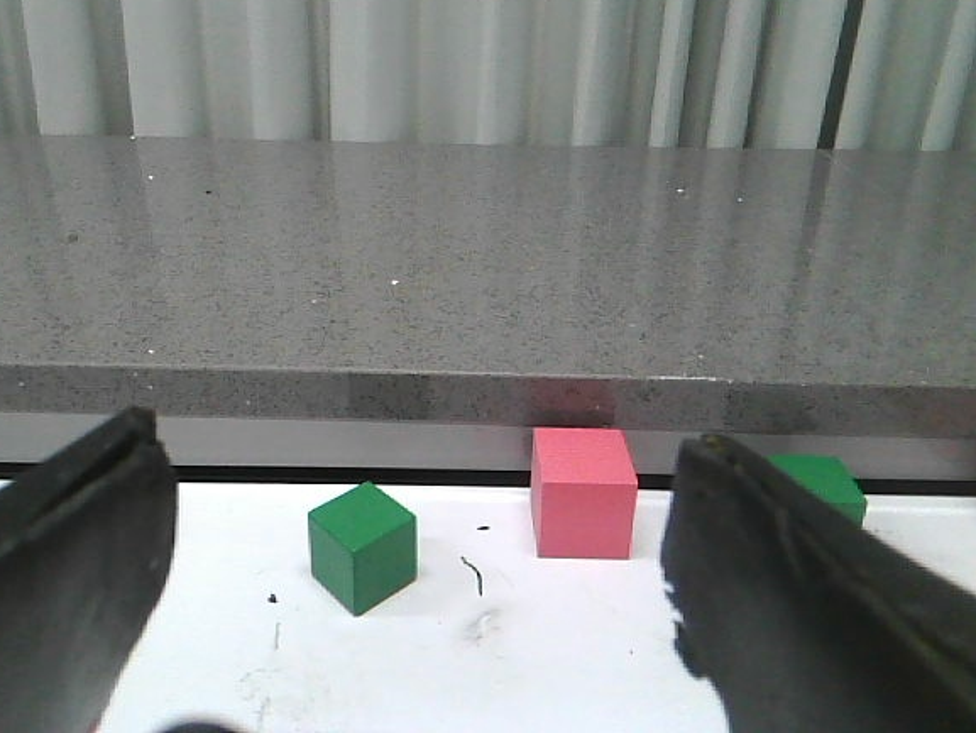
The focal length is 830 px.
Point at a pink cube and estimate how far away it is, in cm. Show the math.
Pixel: (584, 483)
Endpoints: (584, 429), (584, 557)
Span in the image = 557 - 429 = 128 px
Real span: about 8.2 cm
Distance = focal length * real span / span in the image = 830 * 8.2 / 128 = 53.2 cm
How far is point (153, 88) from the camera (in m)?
1.141
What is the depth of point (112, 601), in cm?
9.1
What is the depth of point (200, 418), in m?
0.596
